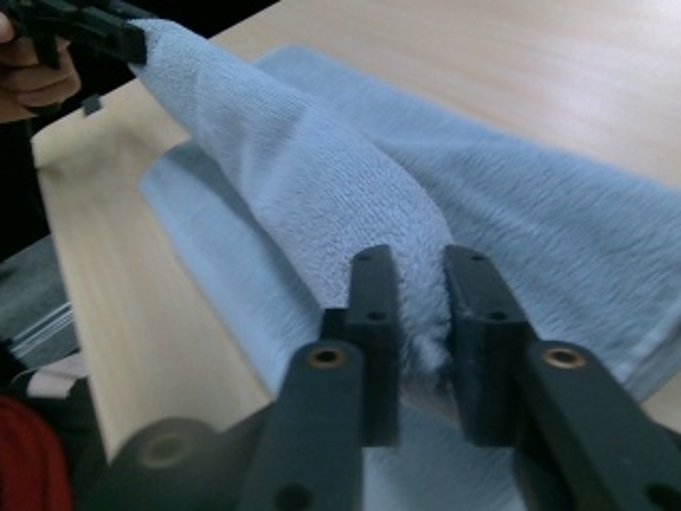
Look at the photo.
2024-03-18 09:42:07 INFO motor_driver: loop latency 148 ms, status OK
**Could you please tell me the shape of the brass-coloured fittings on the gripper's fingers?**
They are round, like small rings.

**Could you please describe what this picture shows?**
A black gripper in the foreground pinches a light blue towel on a pale wooden table, while another black tool near a hand at the upper left holds up another part of the fabric.

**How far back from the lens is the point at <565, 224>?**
18.6 cm.

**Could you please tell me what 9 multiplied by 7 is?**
63

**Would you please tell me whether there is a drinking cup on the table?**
No, there is no drinking cup on the table.

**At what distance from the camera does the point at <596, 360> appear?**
6.6 cm.

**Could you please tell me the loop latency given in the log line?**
148 ms

